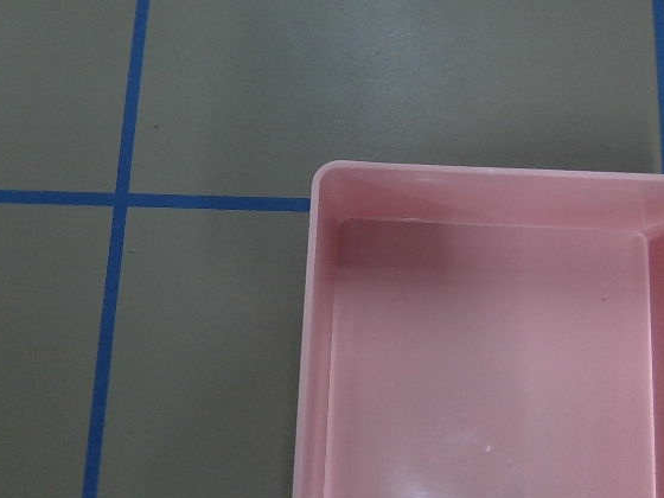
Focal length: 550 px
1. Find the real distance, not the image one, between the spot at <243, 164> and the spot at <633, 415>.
33 centimetres.
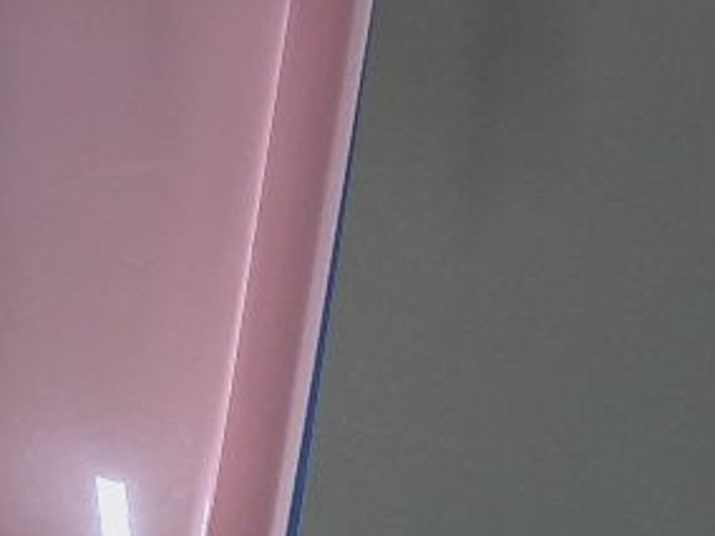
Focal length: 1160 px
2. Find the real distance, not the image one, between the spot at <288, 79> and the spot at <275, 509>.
13 centimetres.
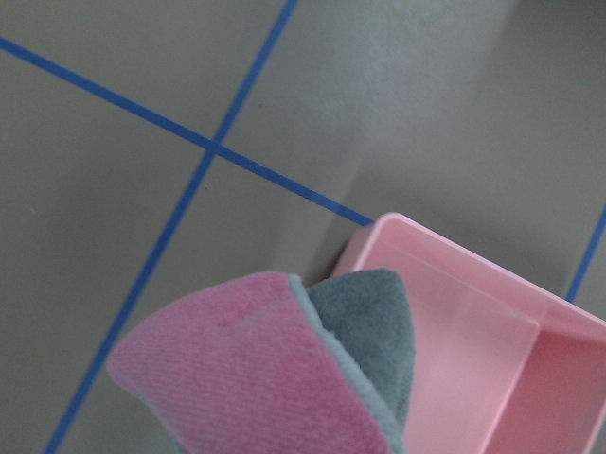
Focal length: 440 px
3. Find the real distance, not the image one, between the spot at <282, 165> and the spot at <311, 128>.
5 centimetres.
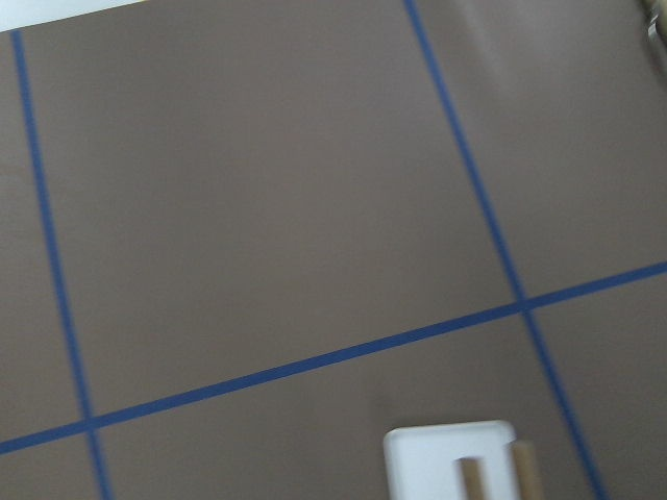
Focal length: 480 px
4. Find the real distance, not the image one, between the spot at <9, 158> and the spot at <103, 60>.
12 centimetres.
